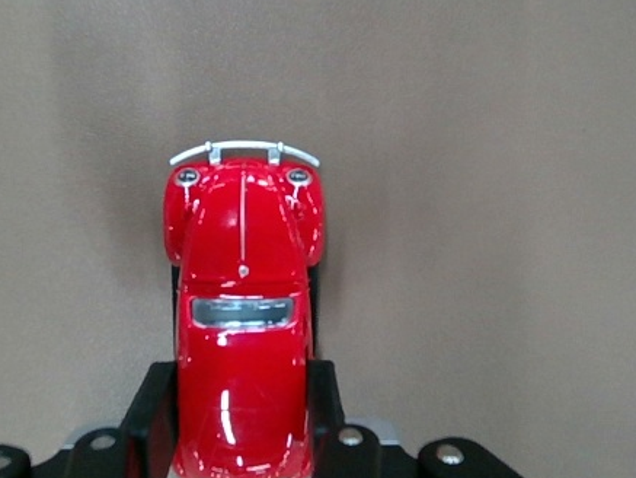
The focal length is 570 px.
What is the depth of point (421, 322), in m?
0.184
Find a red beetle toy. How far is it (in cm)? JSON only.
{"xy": [242, 216], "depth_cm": 14.7}
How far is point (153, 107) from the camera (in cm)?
17.0
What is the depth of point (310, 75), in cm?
17.1
